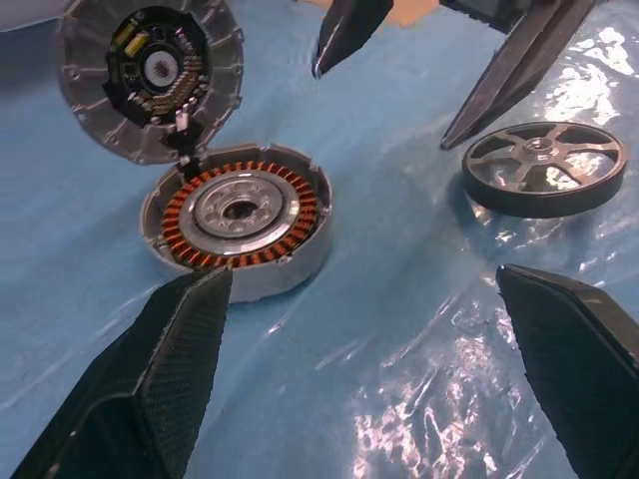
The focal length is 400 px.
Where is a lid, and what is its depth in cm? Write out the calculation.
Location: (152, 69)
Endpoints: (60, 82), (241, 82)
Apparent size = 241 - 60 = 181 px
Real size ≈ 8.7 cm
Distance = focal length × real size / apparent size = 400 × 8.7 / 181 = 19.2 cm
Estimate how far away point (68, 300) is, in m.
0.20
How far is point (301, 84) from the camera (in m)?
0.33
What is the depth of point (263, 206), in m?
0.20
